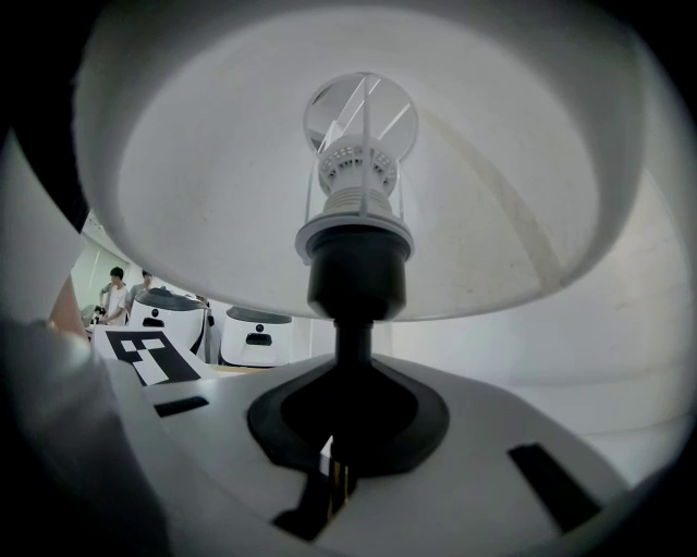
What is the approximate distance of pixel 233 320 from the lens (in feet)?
3.120

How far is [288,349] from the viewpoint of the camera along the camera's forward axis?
1035 millimetres

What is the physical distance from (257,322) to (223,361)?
0.360 m

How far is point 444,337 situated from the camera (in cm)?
33.0

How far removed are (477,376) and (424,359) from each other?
0.135 metres

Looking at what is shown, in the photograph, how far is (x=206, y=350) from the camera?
1.097 metres

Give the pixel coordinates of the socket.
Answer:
(357, 271)

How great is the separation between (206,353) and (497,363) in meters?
1.870

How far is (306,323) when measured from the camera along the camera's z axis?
622 millimetres

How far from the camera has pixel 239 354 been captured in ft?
2.920

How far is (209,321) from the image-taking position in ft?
3.989

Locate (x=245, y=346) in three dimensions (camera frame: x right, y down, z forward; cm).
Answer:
(-70.6, 46.7, 92.5)

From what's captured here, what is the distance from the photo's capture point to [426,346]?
36.7 centimetres

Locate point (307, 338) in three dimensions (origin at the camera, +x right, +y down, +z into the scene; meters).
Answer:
(-0.177, 0.248, 0.609)
